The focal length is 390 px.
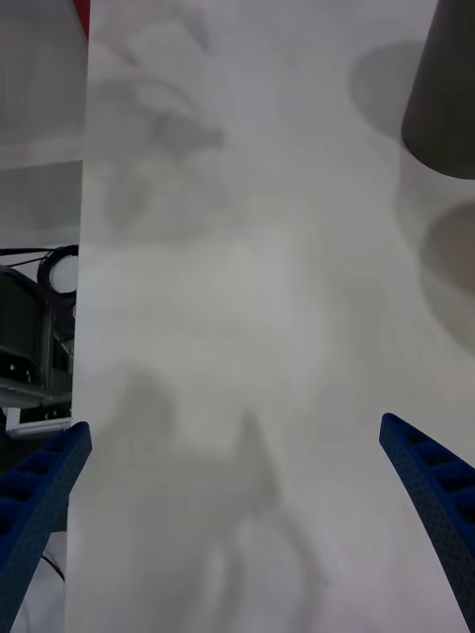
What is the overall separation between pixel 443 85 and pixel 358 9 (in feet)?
1.125

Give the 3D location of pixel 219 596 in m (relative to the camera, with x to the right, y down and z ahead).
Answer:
(-0.011, 0.222, 0.307)

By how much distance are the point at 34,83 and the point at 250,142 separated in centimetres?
84.9

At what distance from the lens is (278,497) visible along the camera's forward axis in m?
0.338

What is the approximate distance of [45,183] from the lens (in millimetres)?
1217

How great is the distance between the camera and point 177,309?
1.366ft

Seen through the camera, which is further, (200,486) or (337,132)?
(337,132)

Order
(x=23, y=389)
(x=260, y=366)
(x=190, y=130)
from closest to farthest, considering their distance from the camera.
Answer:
(x=260, y=366), (x=190, y=130), (x=23, y=389)

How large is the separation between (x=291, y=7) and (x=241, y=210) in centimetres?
43.4

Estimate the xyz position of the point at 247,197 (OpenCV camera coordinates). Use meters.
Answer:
(0.018, -0.150, 0.479)

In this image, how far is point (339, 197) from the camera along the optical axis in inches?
18.84

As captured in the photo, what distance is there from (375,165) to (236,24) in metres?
0.360

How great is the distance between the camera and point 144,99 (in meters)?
0.559

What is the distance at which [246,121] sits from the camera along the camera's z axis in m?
0.535

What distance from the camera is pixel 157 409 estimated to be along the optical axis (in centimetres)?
37.1

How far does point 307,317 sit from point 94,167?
1.116 feet

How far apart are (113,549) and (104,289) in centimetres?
25.4

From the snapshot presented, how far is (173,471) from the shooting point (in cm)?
34.8

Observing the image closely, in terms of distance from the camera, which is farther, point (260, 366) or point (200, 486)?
point (260, 366)

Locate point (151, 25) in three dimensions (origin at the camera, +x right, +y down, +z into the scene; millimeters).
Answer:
(-134, -486, 633)

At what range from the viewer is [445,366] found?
387 millimetres

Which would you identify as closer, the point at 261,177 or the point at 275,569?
the point at 275,569

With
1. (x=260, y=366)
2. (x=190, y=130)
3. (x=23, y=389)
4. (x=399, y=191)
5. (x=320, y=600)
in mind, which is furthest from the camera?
(x=23, y=389)
